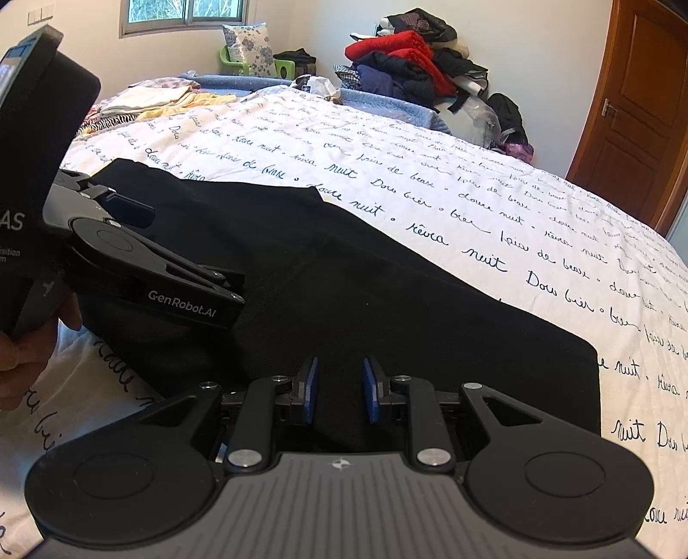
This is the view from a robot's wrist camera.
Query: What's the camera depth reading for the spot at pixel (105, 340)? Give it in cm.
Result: 15.3
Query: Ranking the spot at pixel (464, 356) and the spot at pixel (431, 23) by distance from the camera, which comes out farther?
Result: spot at pixel (431, 23)
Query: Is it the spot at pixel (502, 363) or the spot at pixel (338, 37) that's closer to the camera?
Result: spot at pixel (502, 363)
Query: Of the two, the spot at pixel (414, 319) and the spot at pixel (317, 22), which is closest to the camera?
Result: spot at pixel (414, 319)
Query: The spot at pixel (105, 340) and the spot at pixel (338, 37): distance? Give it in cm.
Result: 289.6
